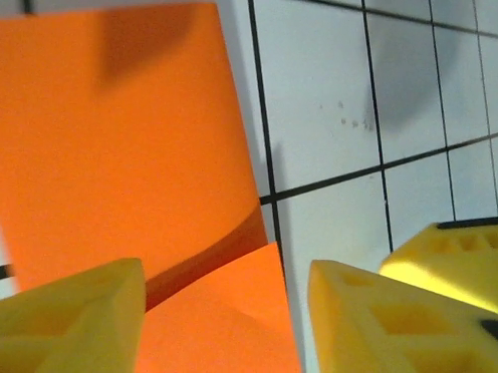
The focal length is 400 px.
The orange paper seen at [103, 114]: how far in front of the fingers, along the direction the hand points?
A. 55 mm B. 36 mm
A. 55 mm

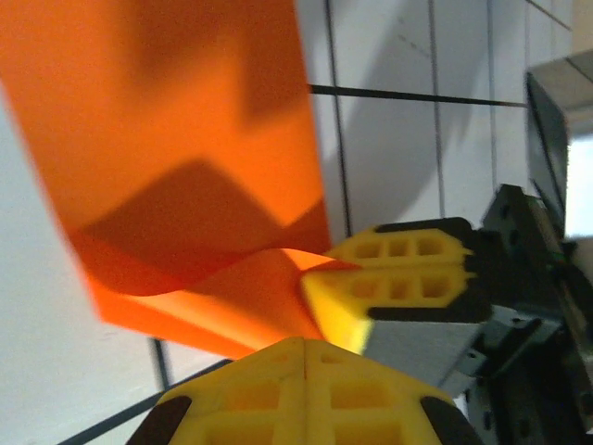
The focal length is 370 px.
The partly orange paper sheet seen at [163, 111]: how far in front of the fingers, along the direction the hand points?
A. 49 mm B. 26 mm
A. 49 mm

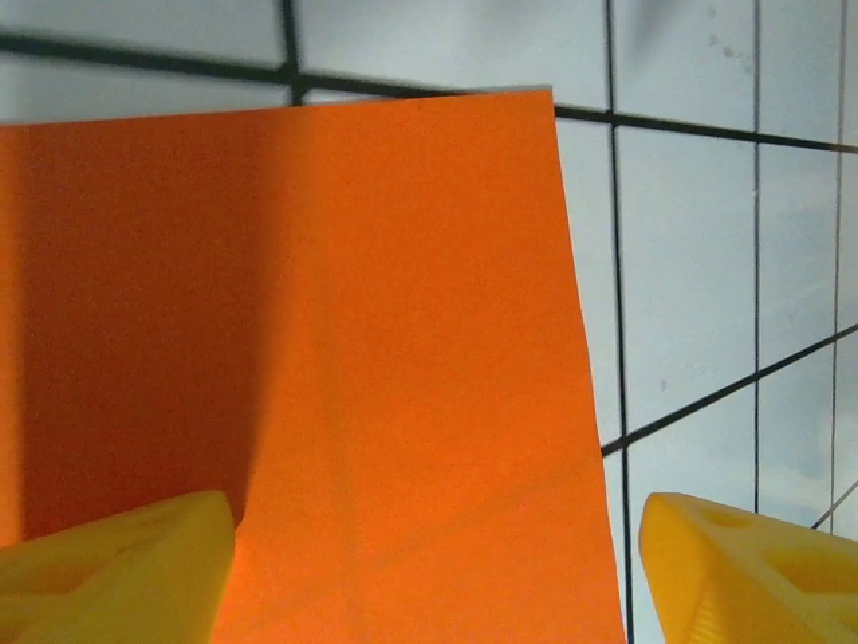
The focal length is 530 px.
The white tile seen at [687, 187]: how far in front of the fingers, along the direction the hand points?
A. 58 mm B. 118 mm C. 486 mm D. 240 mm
B. 118 mm

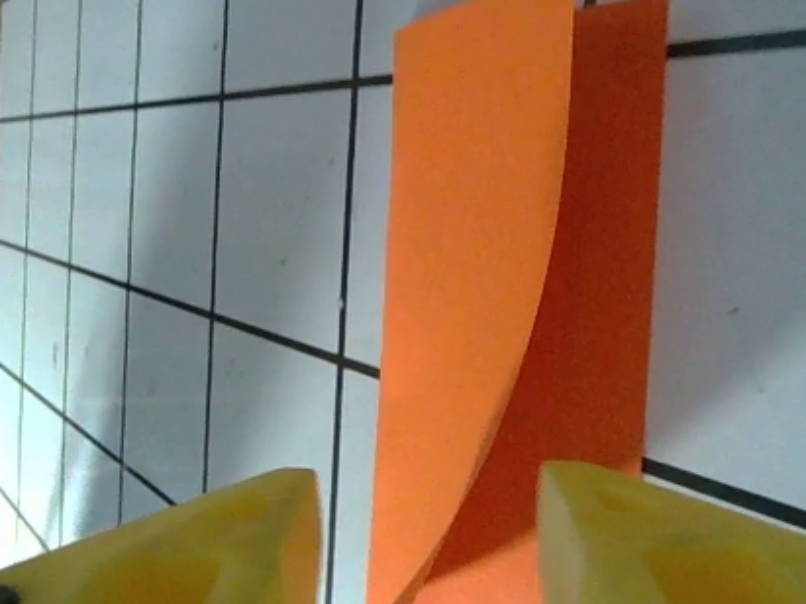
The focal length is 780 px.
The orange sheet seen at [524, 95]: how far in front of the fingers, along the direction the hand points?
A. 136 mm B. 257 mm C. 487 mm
A. 136 mm

